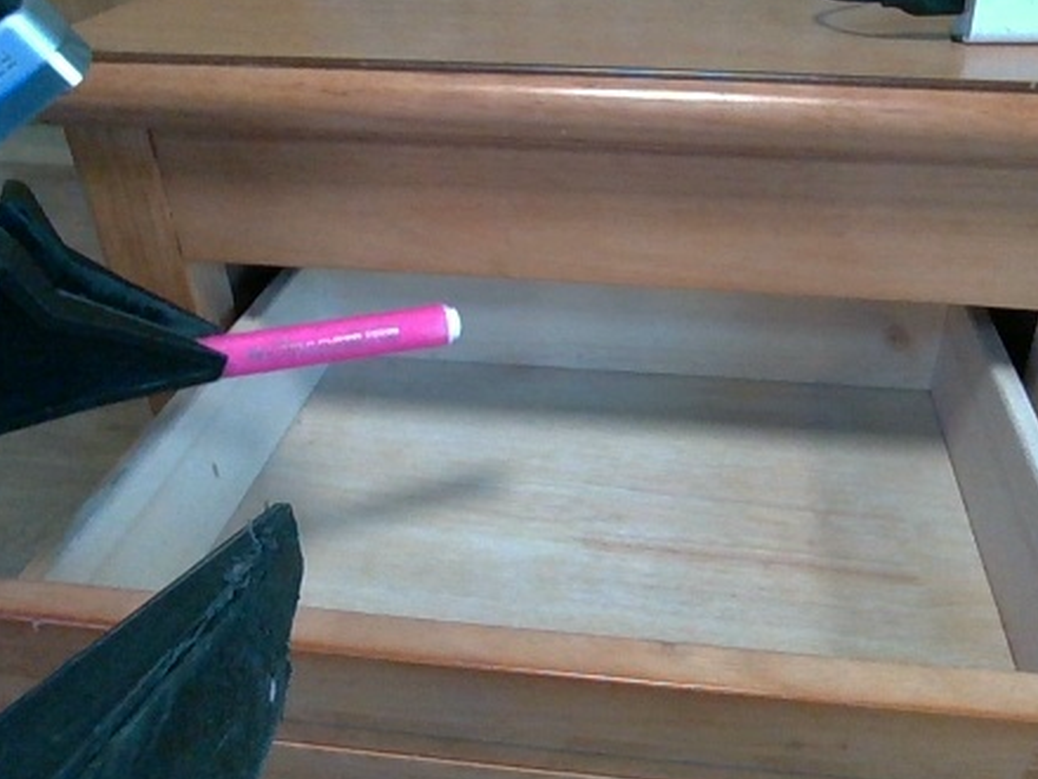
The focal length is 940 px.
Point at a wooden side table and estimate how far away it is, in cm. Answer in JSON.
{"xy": [661, 95], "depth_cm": 32.8}
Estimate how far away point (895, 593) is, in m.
0.385
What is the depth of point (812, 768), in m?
0.238
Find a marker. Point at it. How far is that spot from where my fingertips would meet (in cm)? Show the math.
Where the fingertips would meet: at (667, 529), depth ≈ 10.0 cm
Marker: at (333, 334), depth ≈ 31.3 cm
Ahead = object depth − fingertip depth = 31.3 − 10.0 = 21.3 cm
Right of the fingertips ≈ -9.4 cm
Down from the fingertips ≈ -1.7 cm
Total distance = √(ahead² + right² + down²) = √(21.3² + (-9.4)² + (-1.7)²) = 23.3 cm
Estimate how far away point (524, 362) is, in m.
0.524
